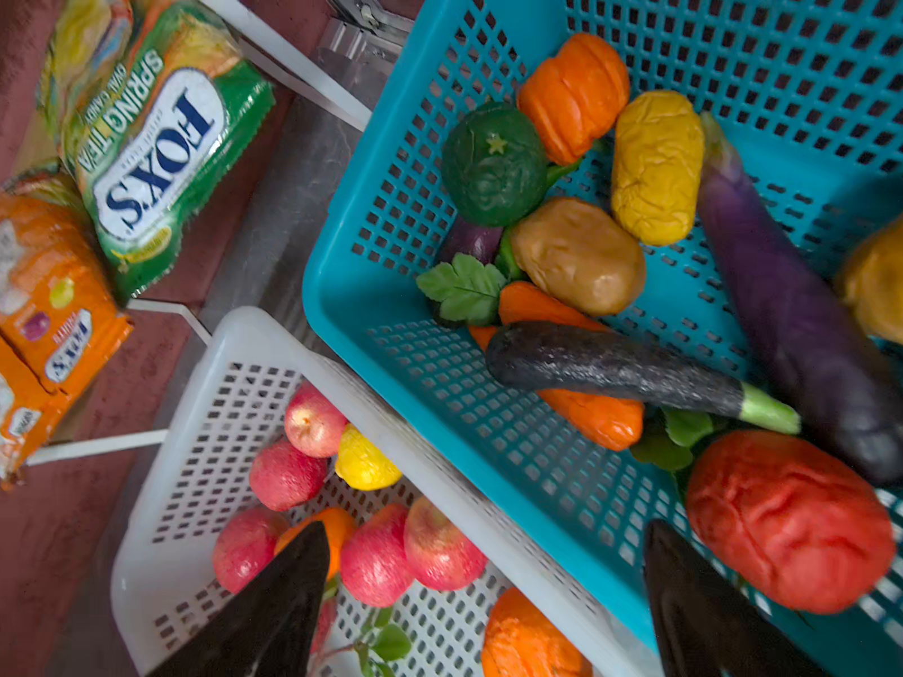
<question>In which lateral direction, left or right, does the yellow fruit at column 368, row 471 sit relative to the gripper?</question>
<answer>Pretty sure it's left.</answer>
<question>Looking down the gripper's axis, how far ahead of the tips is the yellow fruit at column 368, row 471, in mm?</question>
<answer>The yellow fruit at column 368, row 471: 139 millimetres.</answer>
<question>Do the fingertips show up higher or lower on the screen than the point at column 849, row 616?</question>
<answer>In the picture, the fingertips appear higher than the point at column 849, row 616.</answer>
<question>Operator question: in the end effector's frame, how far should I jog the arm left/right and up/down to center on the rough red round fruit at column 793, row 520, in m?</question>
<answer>Move 0.130 metres right and 0.048 metres down.</answer>
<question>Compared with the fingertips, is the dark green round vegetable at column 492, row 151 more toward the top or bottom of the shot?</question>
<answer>The dark green round vegetable at column 492, row 151 is nearer the top of the shot than the fingertips.</answer>
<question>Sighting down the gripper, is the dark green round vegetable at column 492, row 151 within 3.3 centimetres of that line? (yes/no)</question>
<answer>No</answer>
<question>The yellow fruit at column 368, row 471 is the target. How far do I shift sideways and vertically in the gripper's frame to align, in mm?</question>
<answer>Shift 78 millimetres left and 119 millimetres down.</answer>
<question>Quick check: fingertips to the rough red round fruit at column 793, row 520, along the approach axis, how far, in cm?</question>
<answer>Approx. 4.3 centimetres.</answer>
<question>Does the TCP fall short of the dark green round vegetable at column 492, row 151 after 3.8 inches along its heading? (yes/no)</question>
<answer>Yes</answer>
